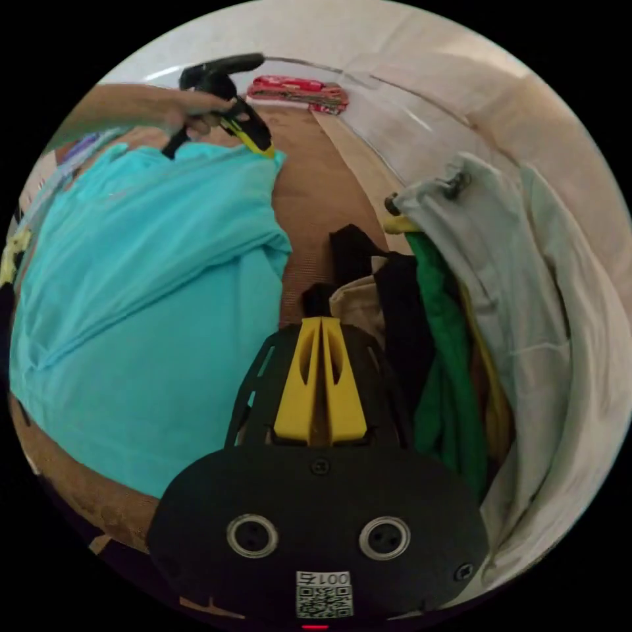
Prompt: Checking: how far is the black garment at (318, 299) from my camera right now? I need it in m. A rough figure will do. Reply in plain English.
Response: From where the picture was taken, the black garment at (318, 299) is about 0.17m away.

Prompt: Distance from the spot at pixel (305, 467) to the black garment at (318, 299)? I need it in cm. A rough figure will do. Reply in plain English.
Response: Taking depth into account, the black garment at (318, 299) and the spot at pixel (305, 467) are 14cm apart.

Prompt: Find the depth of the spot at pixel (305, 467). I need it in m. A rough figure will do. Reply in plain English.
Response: The distance between the lens and the spot at pixel (305, 467) is 0.04m.

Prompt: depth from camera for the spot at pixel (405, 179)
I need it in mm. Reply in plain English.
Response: In this image, the depth of the spot at pixel (405, 179) is roughly 371mm.

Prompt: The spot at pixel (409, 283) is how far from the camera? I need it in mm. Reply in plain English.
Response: Along the camera's viewing axis, the spot at pixel (409, 283) is 135mm out.

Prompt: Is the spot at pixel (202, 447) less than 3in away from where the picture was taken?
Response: no

